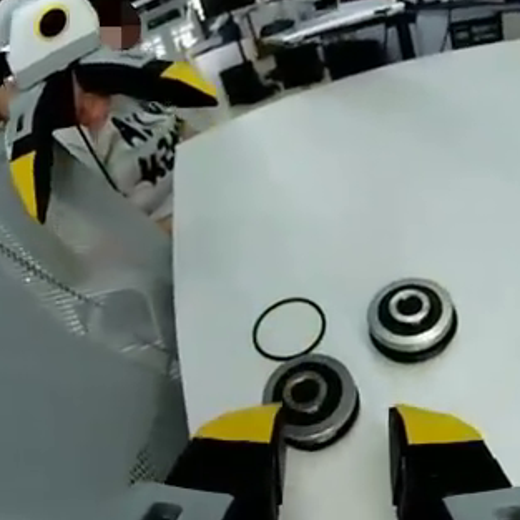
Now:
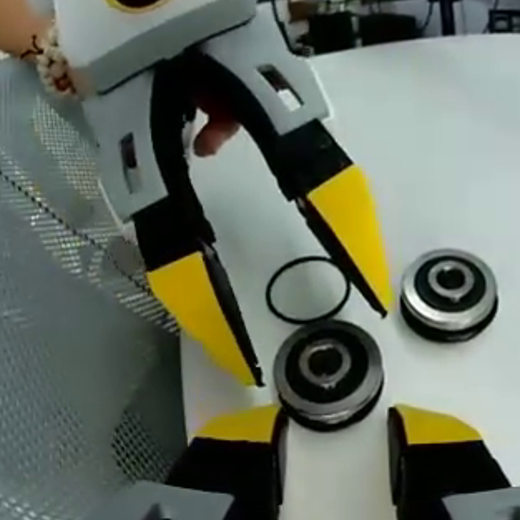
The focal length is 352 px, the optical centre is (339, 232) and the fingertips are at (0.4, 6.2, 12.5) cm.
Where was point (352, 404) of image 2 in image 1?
[332, 424]
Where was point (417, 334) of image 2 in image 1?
[387, 358]
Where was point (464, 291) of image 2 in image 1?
[423, 315]
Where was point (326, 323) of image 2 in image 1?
[305, 357]
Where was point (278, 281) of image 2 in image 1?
[262, 323]
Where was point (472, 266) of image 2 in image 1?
[429, 291]
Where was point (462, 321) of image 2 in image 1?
[425, 342]
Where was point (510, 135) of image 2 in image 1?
[466, 156]
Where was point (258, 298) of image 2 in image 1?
[246, 339]
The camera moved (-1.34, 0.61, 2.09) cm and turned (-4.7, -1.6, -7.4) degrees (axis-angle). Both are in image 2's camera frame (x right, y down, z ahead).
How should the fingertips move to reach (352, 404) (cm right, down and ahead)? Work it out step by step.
In image 1: (332, 424)
Lens distortion: too large to triangulate
Estimated depth ≈ 11.3 cm
Right of the camera ≈ 0.5 cm
Down from the camera ≈ 6.0 cm
Offset = (right, down, depth) - fingertips = (0.5, 6.0, 11.3) - (0.4, 6.2, 12.5) = (0.1, -0.2, -1.2) cm
If I closed now, would that point be between the fingertips? yes
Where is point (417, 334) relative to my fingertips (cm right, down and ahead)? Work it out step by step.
In image 1: (387, 358)
Lens distortion: small
With the camera's turn undone = (387, 358) rotated by (4.7, 1.6, 7.4) degrees = (381, 332)
Parallax in x = 381 - 417 = -36 px
Pixels from centre = 381 - 339 = 42 px
Depth = (focal length × move right - pixels from centre × move ahead) / parallax = (352 × (-1.34) - 42 × 2.09) / (-36) = (-471.68 - 87.78) / (-36) = -559.46 / (-36) = 15.5 cm
Right of the camera ≈ 3.7 cm
Down from the camera ≈ 4.7 cm
Offset = (right, down, depth) - fingertips = (3.7, 4.7, 15.5) - (0.4, 6.2, 12.5) = (3.3, -1.5, 3.0) cm
If I closed now, would that point be between the fingertips? no
